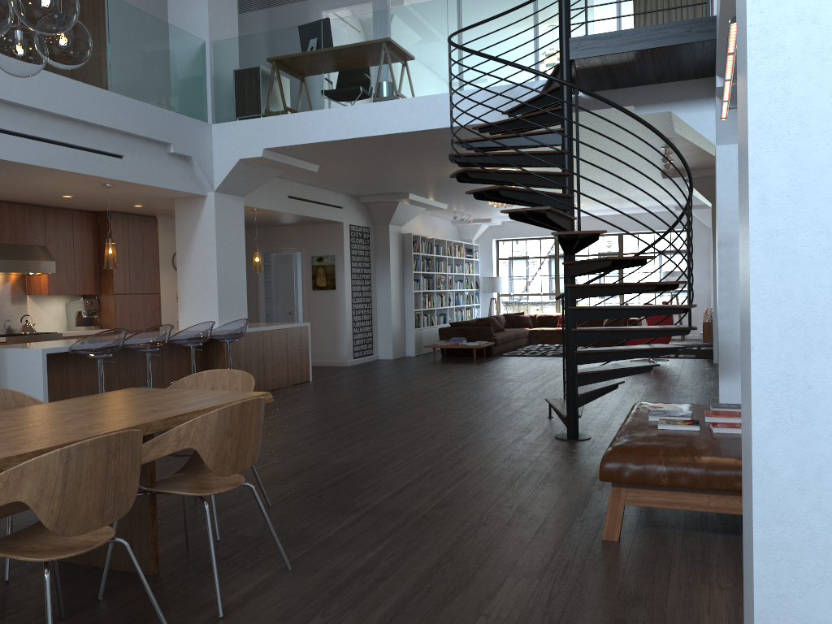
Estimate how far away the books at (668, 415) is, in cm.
442.0
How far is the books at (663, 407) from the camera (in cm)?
473.5
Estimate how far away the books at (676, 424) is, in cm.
415.3
